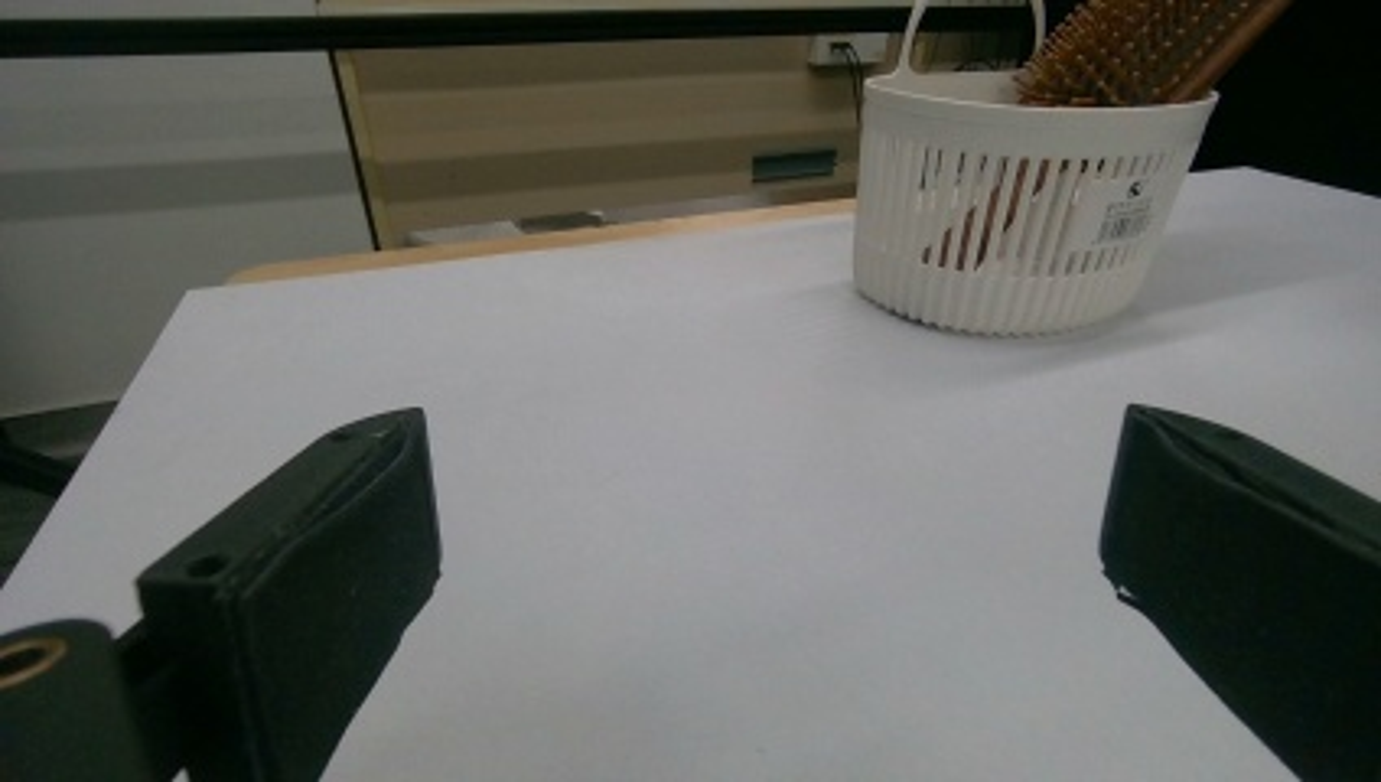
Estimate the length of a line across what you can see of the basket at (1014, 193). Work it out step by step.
True size ≈ 13.9 cm
Opposite edges: (862, 145), (1157, 237)
Size in pixels = sqrt((1157 - 862)^2 + (237 - 145)^2) = 309 px
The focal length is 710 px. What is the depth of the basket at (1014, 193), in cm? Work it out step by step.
Depth = focal length * true size / size in pixels = 710 * 13.9 / 309 = 31.9 cm
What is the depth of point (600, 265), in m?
0.409
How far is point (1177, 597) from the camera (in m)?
0.080
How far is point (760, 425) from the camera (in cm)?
26.7
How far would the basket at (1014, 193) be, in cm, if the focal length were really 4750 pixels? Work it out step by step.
Depth = focal length * true size / size in pixels = 4750 * 13.9 / 309 = 213.7 cm
